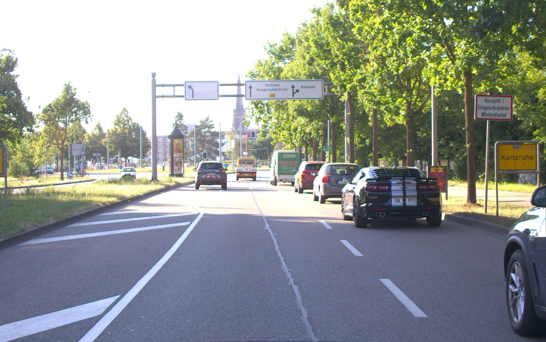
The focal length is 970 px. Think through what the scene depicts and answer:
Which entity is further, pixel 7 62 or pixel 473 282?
pixel 7 62

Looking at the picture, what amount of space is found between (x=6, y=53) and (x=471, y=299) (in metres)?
71.3

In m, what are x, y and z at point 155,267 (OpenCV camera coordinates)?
(-1.64, 1.40, 13.77)

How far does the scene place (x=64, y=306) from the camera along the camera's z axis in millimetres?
10183

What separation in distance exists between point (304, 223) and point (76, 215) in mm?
5433

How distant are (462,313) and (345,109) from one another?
56.6 m

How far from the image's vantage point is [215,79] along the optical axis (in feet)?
210

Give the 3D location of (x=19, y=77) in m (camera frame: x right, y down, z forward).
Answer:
(-19.88, -7.01, 76.95)

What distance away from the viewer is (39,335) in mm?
8514

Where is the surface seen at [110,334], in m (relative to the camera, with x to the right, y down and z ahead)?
(-1.41, 1.44, 8.51)

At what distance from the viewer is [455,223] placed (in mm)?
20916

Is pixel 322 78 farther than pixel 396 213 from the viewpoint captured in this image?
Yes

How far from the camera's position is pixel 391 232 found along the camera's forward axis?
2028 centimetres

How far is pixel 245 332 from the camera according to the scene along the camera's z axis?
28.4 ft

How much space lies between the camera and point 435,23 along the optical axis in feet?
86.0

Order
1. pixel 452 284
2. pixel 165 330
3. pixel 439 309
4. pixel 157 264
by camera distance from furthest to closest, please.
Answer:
pixel 157 264
pixel 452 284
pixel 439 309
pixel 165 330

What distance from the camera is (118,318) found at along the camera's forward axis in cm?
941

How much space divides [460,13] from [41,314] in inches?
744

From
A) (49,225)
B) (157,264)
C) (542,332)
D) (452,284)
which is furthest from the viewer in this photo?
(49,225)

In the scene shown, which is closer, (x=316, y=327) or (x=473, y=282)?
(x=316, y=327)

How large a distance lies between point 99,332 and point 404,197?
39.4 ft

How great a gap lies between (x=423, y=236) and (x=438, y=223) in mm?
976

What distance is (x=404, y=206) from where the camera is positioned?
788 inches
